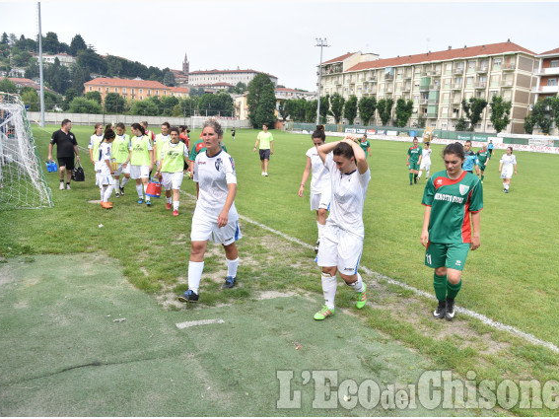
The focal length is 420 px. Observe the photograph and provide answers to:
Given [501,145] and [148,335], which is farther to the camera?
[501,145]

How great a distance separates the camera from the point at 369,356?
4055 mm

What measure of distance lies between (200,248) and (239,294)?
0.81 meters

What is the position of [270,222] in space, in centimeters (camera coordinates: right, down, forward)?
(-20, 30, 980)

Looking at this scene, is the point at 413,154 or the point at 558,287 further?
the point at 413,154

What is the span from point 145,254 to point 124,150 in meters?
5.44

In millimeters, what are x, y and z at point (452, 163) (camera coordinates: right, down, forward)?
(1900, -510, 4600)

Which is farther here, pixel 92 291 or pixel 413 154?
pixel 413 154

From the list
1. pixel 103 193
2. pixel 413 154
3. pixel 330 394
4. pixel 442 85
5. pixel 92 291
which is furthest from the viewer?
pixel 442 85

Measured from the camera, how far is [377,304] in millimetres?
5388

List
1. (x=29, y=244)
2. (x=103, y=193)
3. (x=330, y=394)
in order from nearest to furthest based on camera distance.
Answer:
(x=330, y=394) → (x=29, y=244) → (x=103, y=193)

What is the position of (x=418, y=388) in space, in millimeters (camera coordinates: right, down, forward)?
(1187, 1531, 3573)

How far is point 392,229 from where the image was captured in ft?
31.6

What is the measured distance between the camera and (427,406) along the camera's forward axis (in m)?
3.36

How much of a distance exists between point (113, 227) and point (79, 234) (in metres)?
0.77

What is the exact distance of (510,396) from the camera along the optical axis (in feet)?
11.5

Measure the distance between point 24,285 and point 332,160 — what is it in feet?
14.0

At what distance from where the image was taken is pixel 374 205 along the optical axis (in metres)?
12.5

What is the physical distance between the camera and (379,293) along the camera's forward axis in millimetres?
5780

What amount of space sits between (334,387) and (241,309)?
182 centimetres

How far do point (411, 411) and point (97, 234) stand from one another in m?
6.77

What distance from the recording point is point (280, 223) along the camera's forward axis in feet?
31.9

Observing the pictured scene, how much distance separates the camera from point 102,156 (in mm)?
10511
